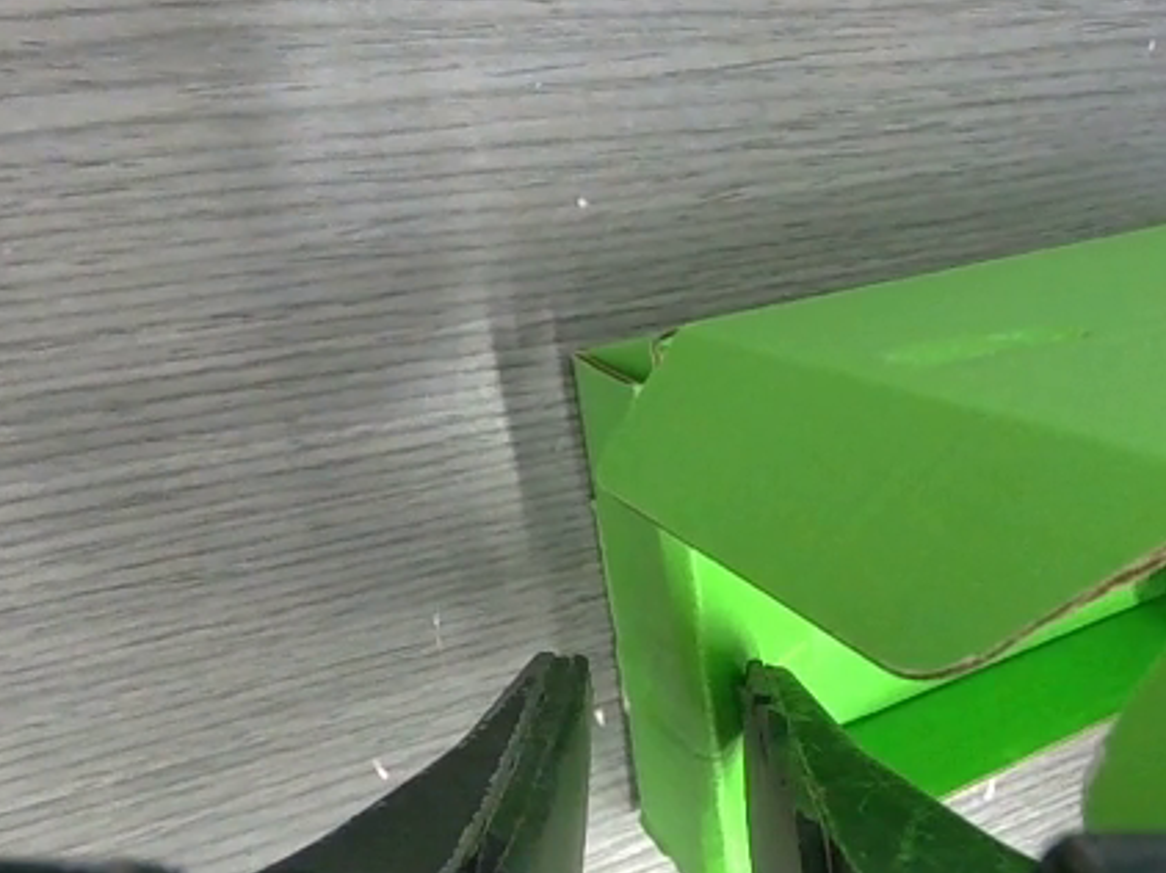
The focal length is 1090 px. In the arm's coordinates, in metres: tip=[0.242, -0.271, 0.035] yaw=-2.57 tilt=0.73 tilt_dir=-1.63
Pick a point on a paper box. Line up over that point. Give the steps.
Paper box: at (951, 493)
Where the gripper would land: (647, 672)
Gap right in the image ≈ 0.005 m
Gap up in the image ≈ 0.039 m
Image right, in the arm's axes = (cos(yaw), sin(yaw)) = (cos(-2.57), sin(-2.57)) = (-0.841, -0.541)
Image up, in the arm's axes = (-sin(yaw), cos(yaw)) = (0.541, -0.841)
Move = gap right × image right + gap up × image up = 0.005 × (-0.841, -0.541) + 0.039 × (0.541, -0.841) = (0.017, -0.036) m
Goal = tip + move = (0.242, -0.271) + (0.017, -0.036) = (0.259, -0.307) m
Distance to move = √(0.017² + (-0.036)²) = 0.040 m
Lined up already (within 0.02 m)? 0.040 ≥ 0.02, so no
